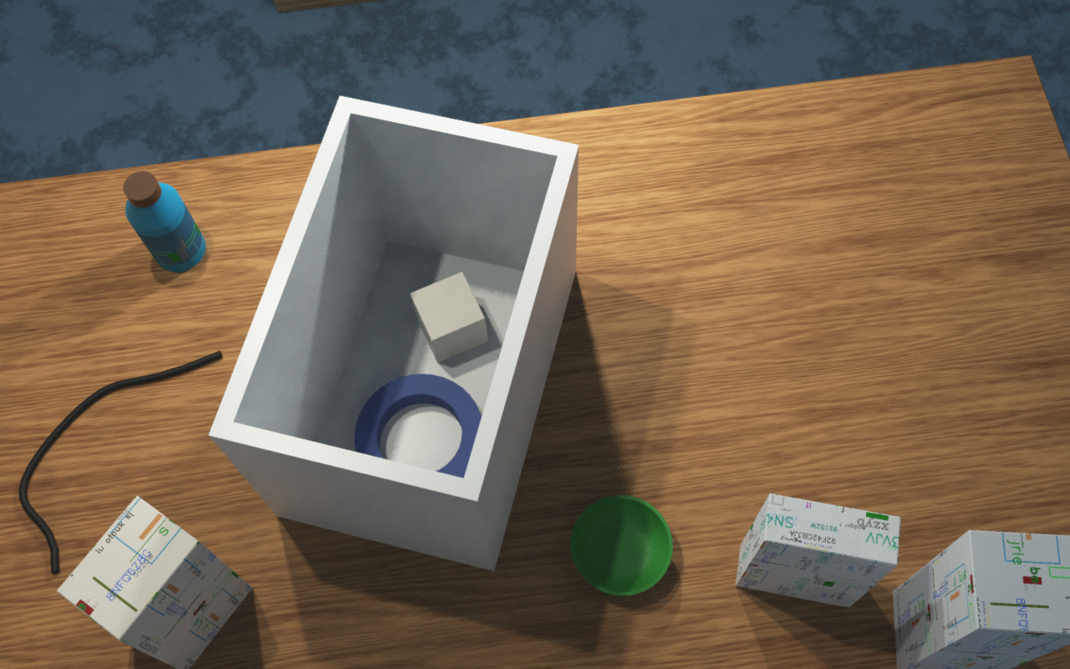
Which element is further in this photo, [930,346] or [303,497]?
[930,346]

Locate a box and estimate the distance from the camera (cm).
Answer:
(155,587), 85.6 cm

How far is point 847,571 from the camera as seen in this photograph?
2.946ft

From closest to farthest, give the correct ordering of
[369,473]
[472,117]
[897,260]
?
1. [369,473]
2. [897,260]
3. [472,117]

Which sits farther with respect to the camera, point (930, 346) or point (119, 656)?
point (930, 346)

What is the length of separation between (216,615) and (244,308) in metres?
0.30

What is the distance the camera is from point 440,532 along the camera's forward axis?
937 millimetres

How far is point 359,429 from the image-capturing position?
3.439 feet

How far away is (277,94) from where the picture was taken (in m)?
2.17

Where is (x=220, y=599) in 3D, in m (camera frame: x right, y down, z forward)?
(-0.258, 0.217, 0.968)

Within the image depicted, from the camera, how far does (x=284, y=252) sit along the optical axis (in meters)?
0.90

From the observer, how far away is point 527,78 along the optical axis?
7.137 ft

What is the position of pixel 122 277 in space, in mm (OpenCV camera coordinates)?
(-401, -56, 1146)

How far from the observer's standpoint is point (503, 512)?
0.99 metres

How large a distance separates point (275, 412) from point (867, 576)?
0.48m

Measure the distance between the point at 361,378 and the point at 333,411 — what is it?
0.132 ft

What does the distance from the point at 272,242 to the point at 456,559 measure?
1.210 ft

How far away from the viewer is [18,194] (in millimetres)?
1186
